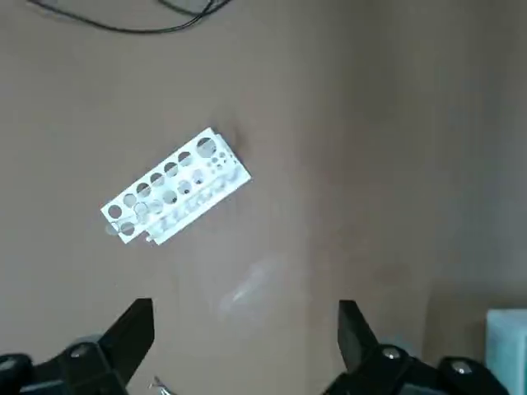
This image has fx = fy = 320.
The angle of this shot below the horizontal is 84°.
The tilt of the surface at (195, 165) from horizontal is 1°.
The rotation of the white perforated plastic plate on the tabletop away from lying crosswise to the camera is 36°.
